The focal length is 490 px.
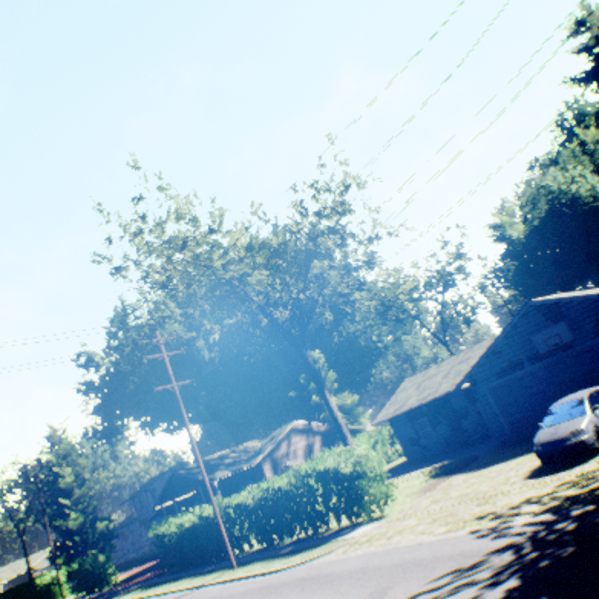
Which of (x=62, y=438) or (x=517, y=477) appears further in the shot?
(x=62, y=438)

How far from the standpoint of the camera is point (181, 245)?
36.3 m

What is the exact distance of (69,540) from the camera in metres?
55.6

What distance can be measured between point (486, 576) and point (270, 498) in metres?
16.4

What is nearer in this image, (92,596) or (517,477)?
(517,477)

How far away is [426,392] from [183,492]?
23420 millimetres

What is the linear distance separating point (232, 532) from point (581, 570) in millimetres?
21607

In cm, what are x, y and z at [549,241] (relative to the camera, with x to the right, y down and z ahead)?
(2591, -614, 5284)

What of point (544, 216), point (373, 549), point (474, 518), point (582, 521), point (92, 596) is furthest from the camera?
point (544, 216)

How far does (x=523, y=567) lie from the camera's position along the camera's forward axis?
942cm

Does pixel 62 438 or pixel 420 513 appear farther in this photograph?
pixel 62 438

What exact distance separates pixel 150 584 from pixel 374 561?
21.8 meters

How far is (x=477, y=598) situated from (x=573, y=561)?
5.73ft

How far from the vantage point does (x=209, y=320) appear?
2558 inches

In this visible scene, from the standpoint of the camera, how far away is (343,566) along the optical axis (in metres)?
15.0

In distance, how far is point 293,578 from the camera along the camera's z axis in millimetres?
16183

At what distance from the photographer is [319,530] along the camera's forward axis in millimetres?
23702

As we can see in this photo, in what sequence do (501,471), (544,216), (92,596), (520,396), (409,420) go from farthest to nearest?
(544,216) → (92,596) → (409,420) → (520,396) → (501,471)

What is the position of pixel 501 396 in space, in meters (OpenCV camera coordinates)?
(10.24, 4.92, 25.93)

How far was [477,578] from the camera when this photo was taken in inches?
386

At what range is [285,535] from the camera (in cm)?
2436

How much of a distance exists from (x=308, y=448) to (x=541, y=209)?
3535 cm

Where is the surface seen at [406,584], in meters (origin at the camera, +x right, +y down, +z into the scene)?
(2.31, 6.26, 11.14)
